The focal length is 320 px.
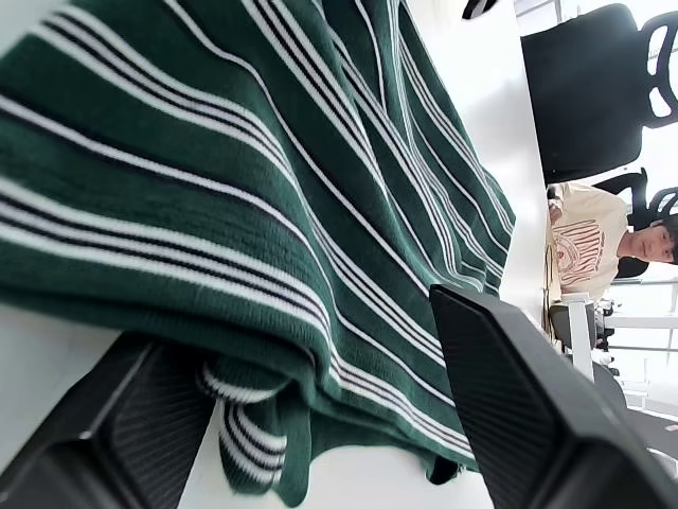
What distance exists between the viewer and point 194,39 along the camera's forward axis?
0.08 metres

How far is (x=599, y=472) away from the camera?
1.98 inches

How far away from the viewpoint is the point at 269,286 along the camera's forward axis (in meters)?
0.07

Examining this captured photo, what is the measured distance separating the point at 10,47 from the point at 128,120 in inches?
1.13

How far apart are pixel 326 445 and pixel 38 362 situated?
3.37 inches

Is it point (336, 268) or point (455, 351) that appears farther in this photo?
point (336, 268)

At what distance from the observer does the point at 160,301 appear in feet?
0.21

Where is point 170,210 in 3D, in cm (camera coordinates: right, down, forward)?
(-3.6, -1.3, 6.9)

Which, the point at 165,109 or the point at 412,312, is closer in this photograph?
the point at 165,109

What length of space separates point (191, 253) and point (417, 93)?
0.17m

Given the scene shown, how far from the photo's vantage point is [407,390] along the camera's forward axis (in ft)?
0.45

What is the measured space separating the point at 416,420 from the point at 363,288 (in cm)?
6.5

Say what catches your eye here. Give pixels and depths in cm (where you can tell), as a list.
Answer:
- black office chair (593, 73)
- folded layers (212, 212): 7.1 cm

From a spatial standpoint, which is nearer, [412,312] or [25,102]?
[25,102]

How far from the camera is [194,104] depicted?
0.253ft

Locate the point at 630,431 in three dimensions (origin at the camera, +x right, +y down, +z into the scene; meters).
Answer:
(0.048, 0.026, 0.052)

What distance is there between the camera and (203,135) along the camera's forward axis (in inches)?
2.98

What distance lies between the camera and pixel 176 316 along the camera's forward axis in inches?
2.58
